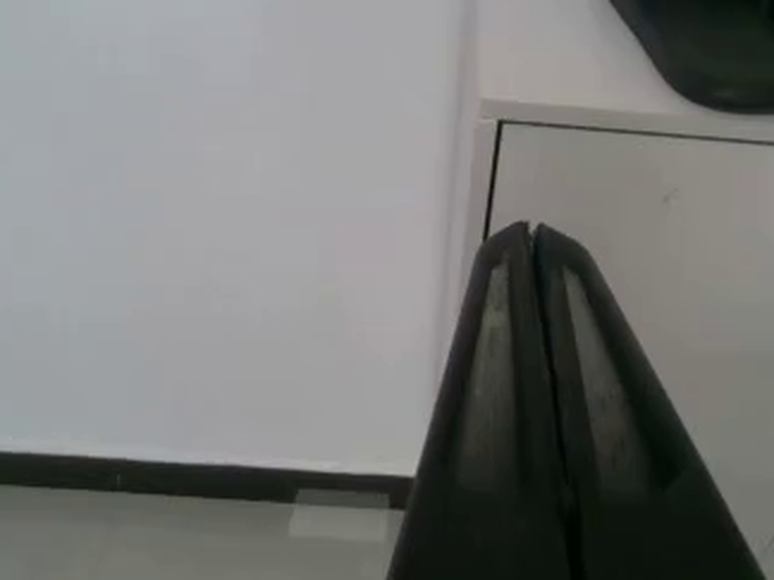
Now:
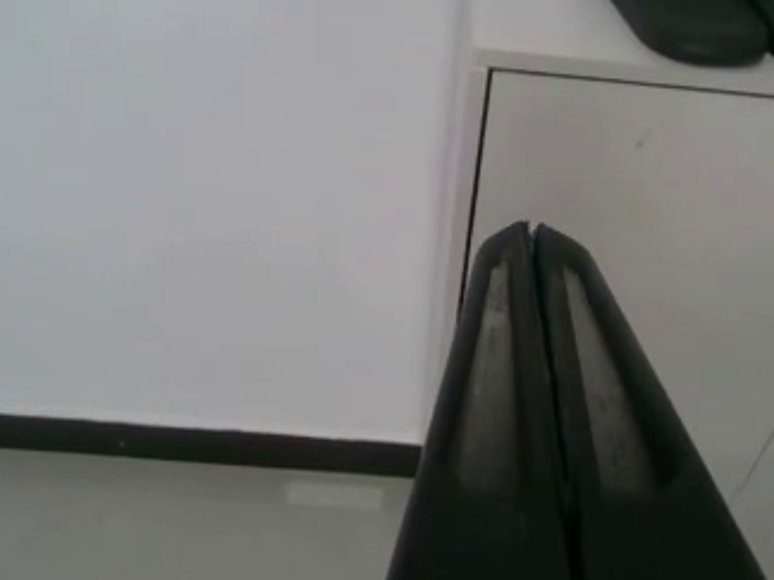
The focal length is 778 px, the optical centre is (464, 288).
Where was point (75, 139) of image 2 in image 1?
[61, 173]
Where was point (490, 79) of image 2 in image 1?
[500, 131]
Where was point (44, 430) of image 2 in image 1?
[37, 467]
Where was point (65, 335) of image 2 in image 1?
[56, 371]
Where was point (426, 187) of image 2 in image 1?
[431, 219]
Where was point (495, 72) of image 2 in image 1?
[506, 124]
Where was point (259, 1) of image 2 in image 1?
[252, 28]
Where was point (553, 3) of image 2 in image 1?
[569, 42]
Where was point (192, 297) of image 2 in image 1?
[187, 332]
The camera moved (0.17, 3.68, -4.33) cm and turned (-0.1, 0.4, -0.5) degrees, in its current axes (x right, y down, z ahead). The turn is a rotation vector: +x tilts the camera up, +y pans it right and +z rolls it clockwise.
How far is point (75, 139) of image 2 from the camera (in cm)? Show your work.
Match in image 1: (61, 173)
Lens distortion: small
With the camera's turn undone = (61, 173) rotated by (0.1, -0.4, 0.5) degrees = (55, 168)
Disparity in y = 168 - 139 = 29 px
Pixels from centre = 168 - 288 = -120 px
Depth = (focal length * move down - pixels from centre * move ahead) / disparity = (778 * 3.68 - (-120) * (-4.33)) / 29 = (2863.04 - 519.6) / 29 = 2343.44 / 29 = 80.8 cm
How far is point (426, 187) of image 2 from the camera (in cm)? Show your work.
Match in image 1: (431, 219)
Lens distortion: small
With the camera's turn undone = (431, 219) rotated by (0.1, -0.4, 0.5) degrees = (426, 217)
Disparity in y = 217 - 187 = 30 px
Pixels from centre = 217 - 288 = -71 px
Depth = (focal length * move down - pixels from centre * move ahead) / disparity = (778 * 3.68 - (-71) * (-4.33)) / 30 = (2863.04 - 307.43) / 30 = 2555.61 / 30 = 85.2 cm
